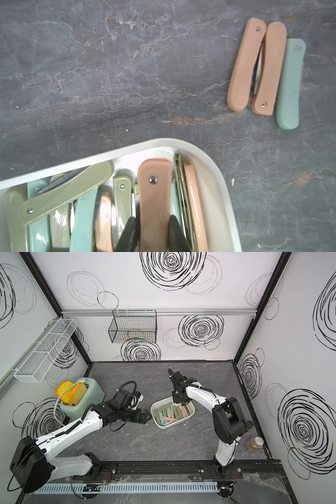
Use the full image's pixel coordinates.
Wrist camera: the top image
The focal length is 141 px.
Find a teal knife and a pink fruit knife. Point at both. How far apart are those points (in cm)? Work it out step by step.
Teal knife: at (290, 87), depth ≈ 16.4 cm
Pink fruit knife: at (154, 196), depth ≈ 8.3 cm
Gap across the image ≈ 17.9 cm
Depth gap = 16.4 − 8.3 = 8.1 cm
Distance = √(gap across the image² + depth gap²) = √(17.9² + 8.1²) = 19.6 cm
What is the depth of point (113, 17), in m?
0.171
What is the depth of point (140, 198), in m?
0.085
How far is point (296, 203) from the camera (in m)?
0.175
